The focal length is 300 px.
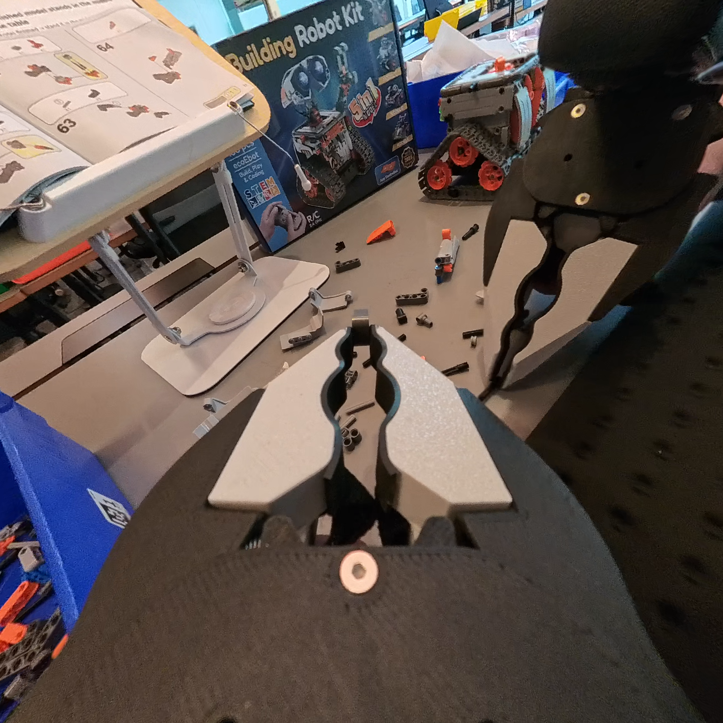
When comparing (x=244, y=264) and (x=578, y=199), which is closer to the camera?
(x=578, y=199)

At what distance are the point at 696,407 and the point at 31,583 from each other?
1.377ft

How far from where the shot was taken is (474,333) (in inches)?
9.78

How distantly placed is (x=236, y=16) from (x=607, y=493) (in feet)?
25.409

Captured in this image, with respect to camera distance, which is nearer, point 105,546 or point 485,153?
point 105,546

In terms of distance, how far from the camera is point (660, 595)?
0.114 metres

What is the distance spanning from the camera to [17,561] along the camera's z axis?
23.0cm

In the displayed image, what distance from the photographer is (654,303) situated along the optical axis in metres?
0.199

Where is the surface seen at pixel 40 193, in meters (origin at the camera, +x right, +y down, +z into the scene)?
(-0.204, -0.107, 0.193)

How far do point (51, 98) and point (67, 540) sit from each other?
30.3cm

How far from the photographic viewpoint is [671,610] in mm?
111

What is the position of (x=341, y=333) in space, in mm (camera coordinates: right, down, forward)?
(-8, -11, 124)

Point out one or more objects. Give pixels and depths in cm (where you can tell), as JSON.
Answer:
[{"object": "tracked model", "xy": [481, 129], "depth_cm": 36.7}, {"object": "kit box", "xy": [324, 129], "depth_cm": 43.3}, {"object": "booklet stand", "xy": [234, 313], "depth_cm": 36.7}, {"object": "grey table", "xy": [117, 399], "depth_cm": 33.7}, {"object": "blue bin", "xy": [51, 489]}]

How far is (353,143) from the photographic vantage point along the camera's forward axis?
46.4 cm

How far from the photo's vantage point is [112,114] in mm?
234

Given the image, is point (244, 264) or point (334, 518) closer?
point (334, 518)

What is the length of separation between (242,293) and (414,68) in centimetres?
48.8

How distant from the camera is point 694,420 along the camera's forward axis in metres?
0.148
